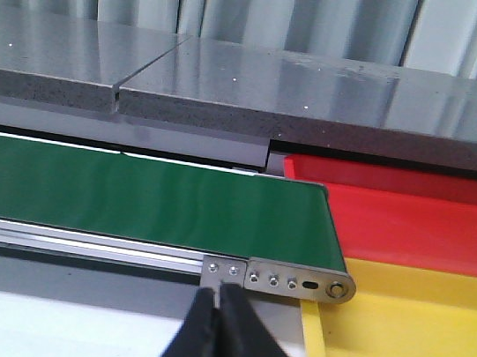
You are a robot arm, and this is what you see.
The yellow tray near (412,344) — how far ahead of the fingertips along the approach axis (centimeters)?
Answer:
Approximately 19.8 cm.
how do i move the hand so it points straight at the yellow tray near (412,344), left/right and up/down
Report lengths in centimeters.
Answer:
15.7 cm to the right, 16.4 cm down.
